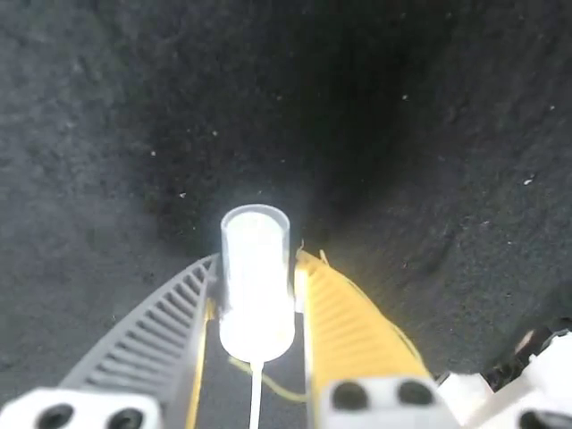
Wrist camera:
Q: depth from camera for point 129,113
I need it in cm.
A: Looks like 9.2 centimeters.
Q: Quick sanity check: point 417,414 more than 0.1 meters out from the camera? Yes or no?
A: no
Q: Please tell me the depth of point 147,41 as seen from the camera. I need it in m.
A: The depth is 0.085 meters.
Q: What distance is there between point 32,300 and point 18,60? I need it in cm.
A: Close to 6.9 centimeters.
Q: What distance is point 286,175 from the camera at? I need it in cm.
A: I'd say 11.1 centimeters.
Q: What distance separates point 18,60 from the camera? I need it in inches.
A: I'd say 3.2 inches.
